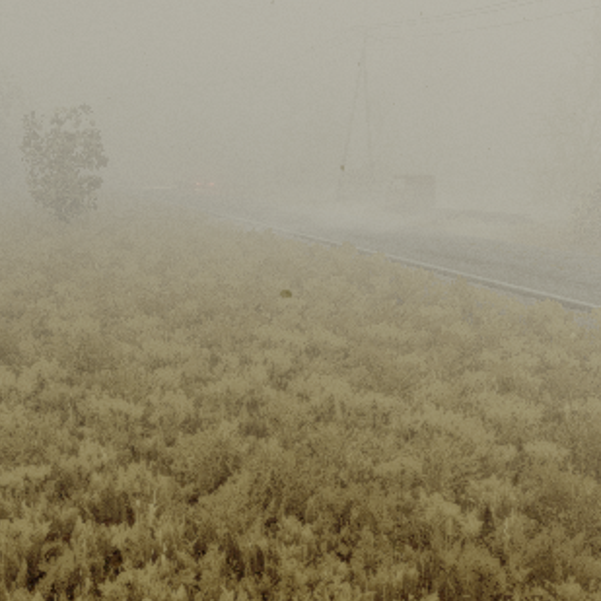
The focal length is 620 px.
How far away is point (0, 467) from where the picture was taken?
5.64 metres

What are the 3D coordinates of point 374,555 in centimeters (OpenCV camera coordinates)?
(59, 207, 506)

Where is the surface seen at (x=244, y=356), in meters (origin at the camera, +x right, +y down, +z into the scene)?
(-0.92, 0.92, 10.05)

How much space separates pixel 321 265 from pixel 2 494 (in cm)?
1273

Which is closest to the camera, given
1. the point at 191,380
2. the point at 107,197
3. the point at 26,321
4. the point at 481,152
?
the point at 191,380

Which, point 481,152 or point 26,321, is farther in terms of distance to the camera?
point 481,152

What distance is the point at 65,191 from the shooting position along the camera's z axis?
80.8ft

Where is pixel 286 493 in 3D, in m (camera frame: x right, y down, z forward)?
(-0.13, 1.75, 5.64)

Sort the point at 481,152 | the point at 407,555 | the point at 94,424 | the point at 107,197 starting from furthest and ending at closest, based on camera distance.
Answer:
the point at 481,152
the point at 107,197
the point at 94,424
the point at 407,555

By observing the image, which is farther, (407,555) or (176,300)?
(176,300)

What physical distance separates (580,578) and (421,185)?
104ft

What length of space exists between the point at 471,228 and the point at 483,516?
2509 centimetres

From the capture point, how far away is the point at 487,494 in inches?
229

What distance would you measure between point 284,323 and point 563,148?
26569mm

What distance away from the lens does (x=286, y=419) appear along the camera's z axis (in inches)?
267

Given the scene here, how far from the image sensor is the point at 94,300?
12.2 m

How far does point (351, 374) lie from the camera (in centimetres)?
892

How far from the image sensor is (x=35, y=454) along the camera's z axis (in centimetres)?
636

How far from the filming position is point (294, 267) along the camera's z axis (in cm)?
1635

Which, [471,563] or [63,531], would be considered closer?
[471,563]

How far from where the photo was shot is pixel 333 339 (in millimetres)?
9966

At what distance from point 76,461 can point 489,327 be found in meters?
8.06

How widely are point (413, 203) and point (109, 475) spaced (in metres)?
30.8
